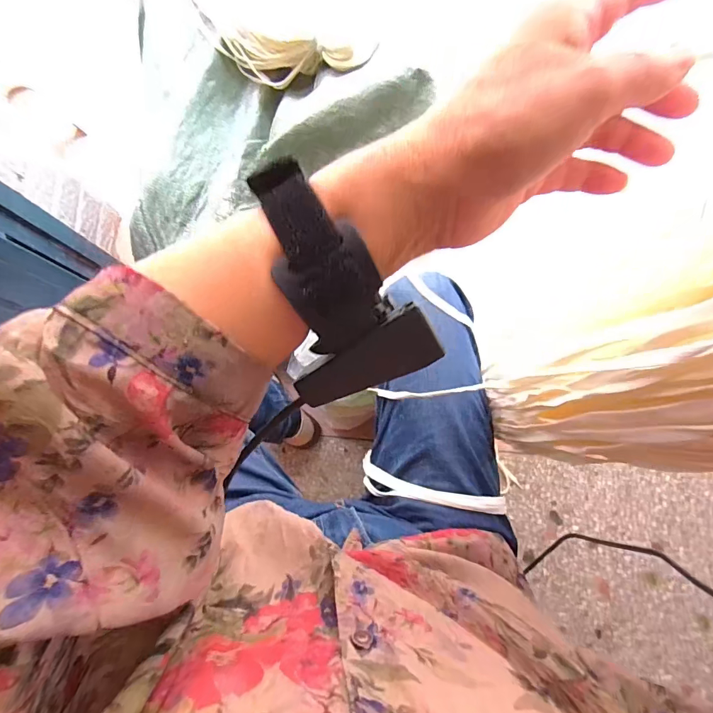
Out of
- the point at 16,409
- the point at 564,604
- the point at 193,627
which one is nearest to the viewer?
the point at 16,409

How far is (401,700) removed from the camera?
0.627ft

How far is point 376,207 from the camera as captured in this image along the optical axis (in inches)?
5.96

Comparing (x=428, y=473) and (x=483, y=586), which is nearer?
(x=483, y=586)

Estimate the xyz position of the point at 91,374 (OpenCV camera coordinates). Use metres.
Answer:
(-0.090, 0.006, 0.140)

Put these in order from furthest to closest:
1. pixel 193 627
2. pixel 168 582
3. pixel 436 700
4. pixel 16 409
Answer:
pixel 193 627, pixel 436 700, pixel 168 582, pixel 16 409

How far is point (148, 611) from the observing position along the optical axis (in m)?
0.154

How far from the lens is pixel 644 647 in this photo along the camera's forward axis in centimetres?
82.8

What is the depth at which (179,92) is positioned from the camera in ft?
2.504

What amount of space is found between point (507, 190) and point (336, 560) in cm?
24.2

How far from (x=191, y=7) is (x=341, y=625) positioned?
928 millimetres

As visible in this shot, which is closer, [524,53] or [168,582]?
[524,53]

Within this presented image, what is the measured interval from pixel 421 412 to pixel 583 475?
64.4cm

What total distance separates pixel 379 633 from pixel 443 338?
286 mm

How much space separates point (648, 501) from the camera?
87.6 cm

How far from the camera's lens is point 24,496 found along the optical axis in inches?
5.46

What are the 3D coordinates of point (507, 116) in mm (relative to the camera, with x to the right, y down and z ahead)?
(50, -79, 137)

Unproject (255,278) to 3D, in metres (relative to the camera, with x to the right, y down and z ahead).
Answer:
(-0.037, -0.028, 0.151)

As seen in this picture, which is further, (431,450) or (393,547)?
(431,450)

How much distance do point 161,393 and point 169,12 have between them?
2.801ft

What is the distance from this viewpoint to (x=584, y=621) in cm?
82.9

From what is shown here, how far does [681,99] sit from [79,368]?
267 millimetres

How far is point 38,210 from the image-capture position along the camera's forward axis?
734 millimetres
